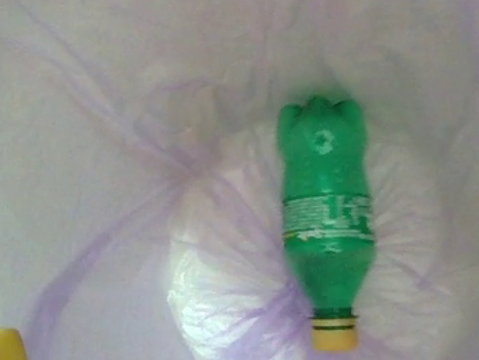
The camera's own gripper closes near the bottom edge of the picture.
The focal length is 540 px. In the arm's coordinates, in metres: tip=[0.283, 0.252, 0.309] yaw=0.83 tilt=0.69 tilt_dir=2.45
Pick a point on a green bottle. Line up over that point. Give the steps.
Green bottle: pixel (320, 134)
Where the gripper would land: (305, 303)
Gap right in the picture ≈ 0.011 m
Gap up in the picture ≈ 0.110 m
Picture right, in the arm's axes = (cos(yaw), sin(yaw)) = (cos(0.83), sin(0.83)) = (0.675, 0.738)
Picture up, in the arm's axes = (-sin(yaw), cos(yaw)) = (-0.738, 0.675)
Move = gap right · picture right + gap up · picture up = 0.011 · (0.675, 0.738) + 0.110 · (-0.738, 0.675) = (-0.074, 0.082) m
Target = tip + move = (0.283, 0.252) + (-0.074, 0.082) = (0.209, 0.334) m
Distance to move = √((-0.074)² + 0.082²) = 0.110 m
Lined up already (within 0.02 m)? 0.110 ≥ 0.02, so no
